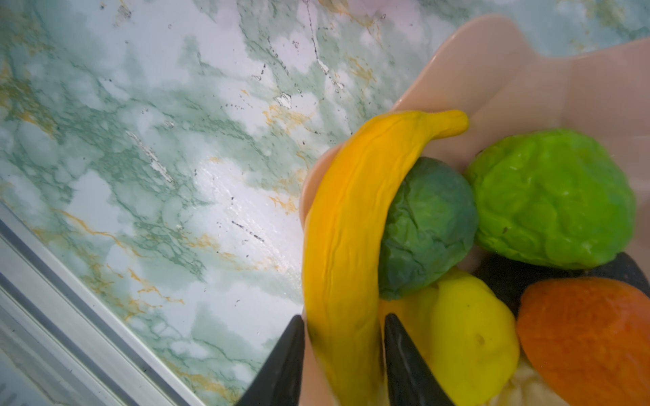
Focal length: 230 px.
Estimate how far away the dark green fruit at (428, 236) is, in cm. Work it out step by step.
Real size ~ 5.1 cm
Opposite edges: (415, 289), (446, 165)
Size in the image = sqrt((446 - 415)**2 + (289 - 165)**2) = 128 px
Distance = focal length * real size / size in the image = 230 * 5.1 / 128 = 9.2 cm
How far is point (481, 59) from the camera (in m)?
0.11
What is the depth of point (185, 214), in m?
0.17
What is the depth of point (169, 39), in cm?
15.8
